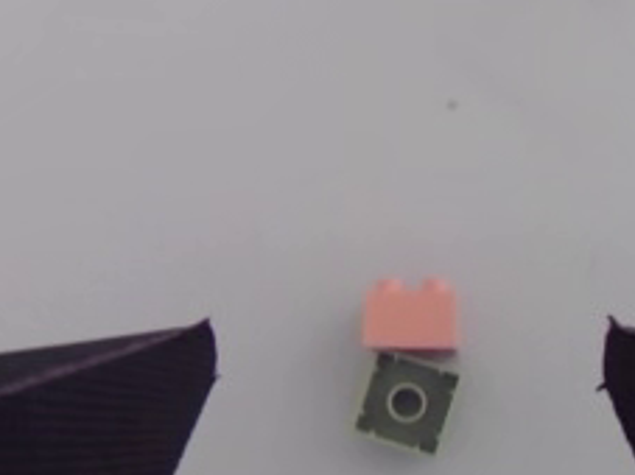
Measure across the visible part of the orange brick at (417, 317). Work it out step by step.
Real size ≈ 3.1 cm
Edge pixels: (362, 317), (457, 317)
Size in the image = 457 - 362 = 95 px
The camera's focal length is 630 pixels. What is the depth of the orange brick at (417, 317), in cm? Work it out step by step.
Distance = focal length × real size / size in the image = 630 × 3.1 / 95 = 20.6 cm
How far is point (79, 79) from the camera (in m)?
0.286
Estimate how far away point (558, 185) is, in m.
0.247
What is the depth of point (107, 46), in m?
0.291
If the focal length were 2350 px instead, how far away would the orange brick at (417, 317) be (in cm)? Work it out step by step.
Distance = focal length × real size / size in the image = 2350 × 3.1 / 95 = 76.7 cm
